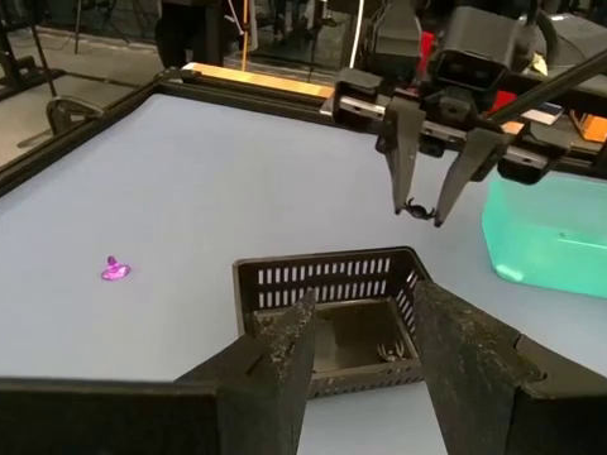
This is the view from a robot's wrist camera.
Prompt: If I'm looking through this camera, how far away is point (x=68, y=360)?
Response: 0.305 m.

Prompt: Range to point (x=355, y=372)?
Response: 0.272 m.

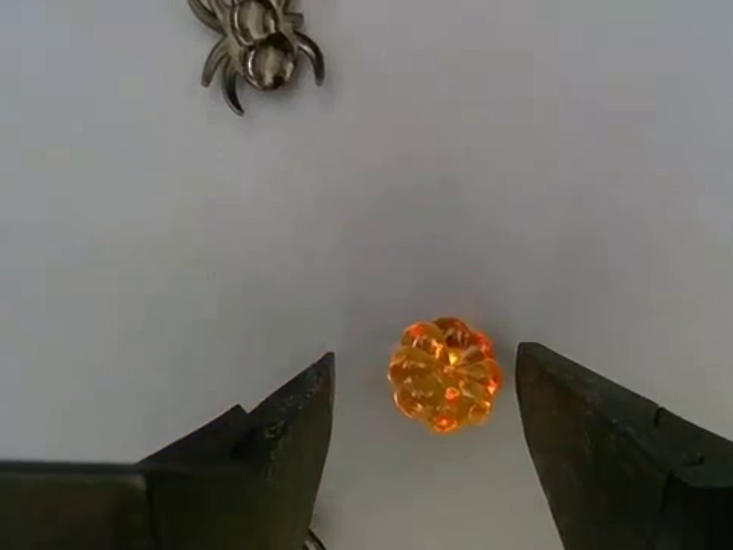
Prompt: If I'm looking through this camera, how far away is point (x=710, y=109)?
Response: 0.106 m.

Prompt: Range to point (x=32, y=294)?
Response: 0.110 m.

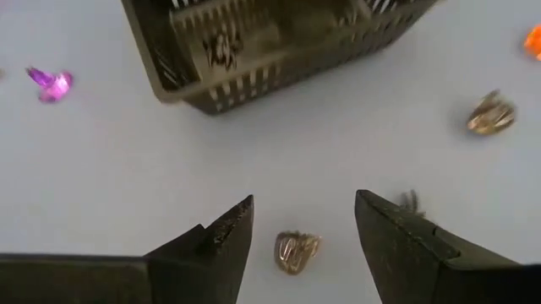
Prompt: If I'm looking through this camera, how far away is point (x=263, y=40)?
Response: 0.184 m.

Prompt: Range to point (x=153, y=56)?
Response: 0.125 m.

